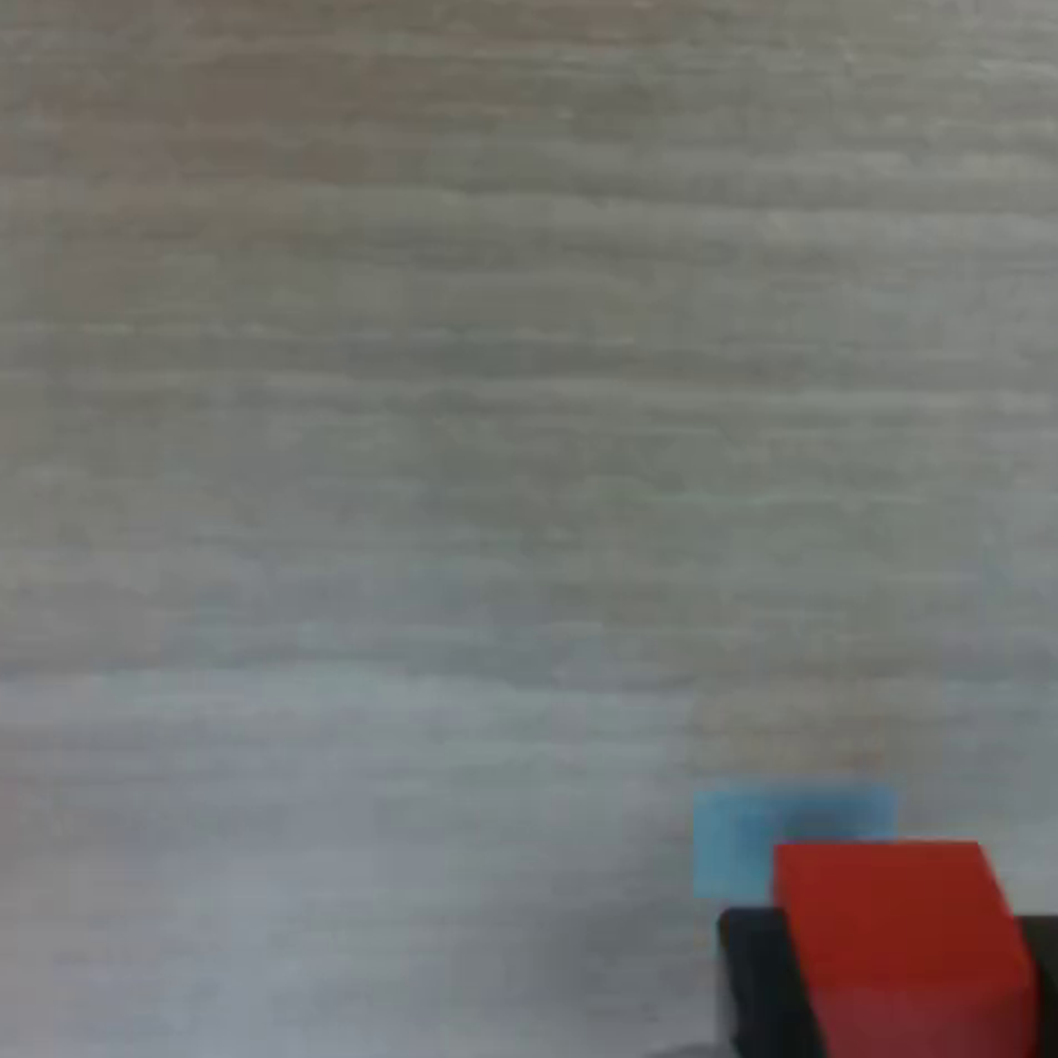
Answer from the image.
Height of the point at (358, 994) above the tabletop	0.0 centimeters.
